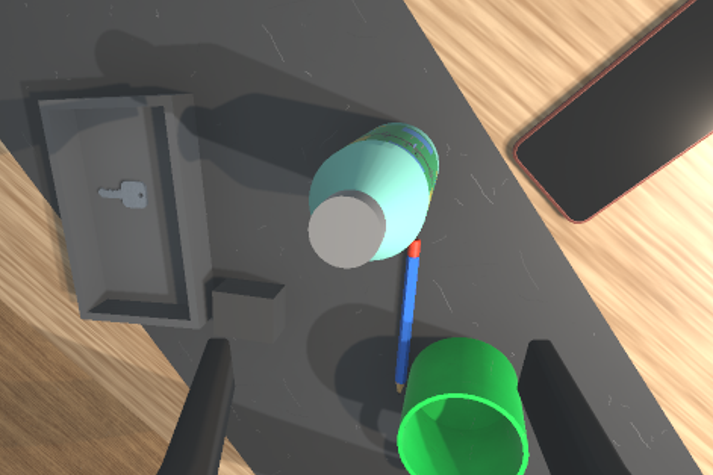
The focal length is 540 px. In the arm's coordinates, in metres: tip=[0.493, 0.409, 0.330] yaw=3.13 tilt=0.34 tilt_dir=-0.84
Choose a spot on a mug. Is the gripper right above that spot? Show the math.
Mug: pixel (462, 428)
Going straight down, the gripper lands at: (439, 163)
Offset right in the picture ≈ 0.029 m
Offset up in the picture ≈ -0.201 m
Picture right, in the arm's axes = (cos(yaw), sin(yaw)) = (cos(3.13), sin(3.13)) = (-1.000, 0.012)
Picture up, in the arm's axes = (-sin(yaw), cos(yaw)) = (-0.012, -1.000)
Move = offset right × picture right + offset up × picture up = 0.029 × (-1.000, 0.012) + (-0.201) × (-0.012, -1.000) = (-0.027, 0.201) m
New position = tip + move = (0.493, 0.409) + (-0.027, 0.201) = (0.466, 0.610) m
Length of the move = √((-0.027)² + 0.201²) = 0.203 m
Lined up (within 0.02 m)? 0.203 ≥ 0.02, so no
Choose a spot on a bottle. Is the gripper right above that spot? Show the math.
Bottle: pixel (383, 182)
Going straight down, the gripper lands at: (439, 163)
Offset right in the picture ≈ -0.018 m
Offset up in the picture ≈ 0.013 m, ignoring height (the point only appears below the landing spot because of the viewpoint)
Picture right, in the arm's axes = (cos(yaw), sin(yaw)) = (cos(3.13), sin(3.13)) = (-1.000, 0.012)
Picture up, in the arm's axes = (-sin(yaw), cos(yaw)) = (-0.012, -1.000)
Move = offset right × picture right + offset up × picture up = -0.018 × (-1.000, 0.012) + 0.013 × (-0.012, -1.000) = (0.018, -0.013) m
New position = tip + move = (0.493, 0.409) + (0.018, -0.013) = (0.511, 0.396) m
Length of the move = √(0.018² + (-0.013)²) = 0.022 m
Lined up (within 0.02 m)? 0.022 ≥ 0.02, so no
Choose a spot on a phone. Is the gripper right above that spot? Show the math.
Phone: pixel (639, 109)
Going straight down, the gripper lands at: (439, 163)
Offset right in the picture ≈ 0.113 m
Offset up in the picture ≈ 0.035 m
Picture right, in the arm's axes = (cos(yaw), sin(yaw)) = (cos(3.13), sin(3.13)) = (-1.000, 0.012)
Picture up, in the arm's axes = (-sin(yaw), cos(yaw)) = (-0.012, -1.000)
Move = offset right × picture right + offset up × picture up = 0.113 × (-1.000, 0.012) + 0.035 × (-0.012, -1.000) = (-0.113, -0.034) m
New position = tip + move = (0.493, 0.409) + (-0.113, -0.034) = (0.380, 0.375) m
Length of the move = √((-0.113)² + (-0.034)²) = 0.118 m
Lined up (within 0.02 m)? 0.118 ≥ 0.02, so no
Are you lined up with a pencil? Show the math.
Pencil: pixel (407, 313)
Going straight down, the gripper lands at: (439, 163)
Offset right in the picture ≈ -0.016 m
Offset up in the picture ≈ -0.107 m
Picture right, in the arm's axes = (cos(yaw), sin(yaw)) = (cos(3.13), sin(3.13)) = (-1.000, 0.012)
Picture up, in the arm's axes = (-sin(yaw), cos(yaw)) = (-0.012, -1.000)
Move = offset right × picture right + offset up × picture up = -0.016 × (-1.000, 0.012) + (-0.107) × (-0.012, -1.000) = (0.017, 0.107) m
New position = tip + move = (0.493, 0.409) + (0.017, 0.107) = (0.510, 0.516) m
Length of the move = √(0.017² + 0.107²) = 0.108 m
Lined up (within 0.02 m)? 0.108 ≥ 0.02, so no
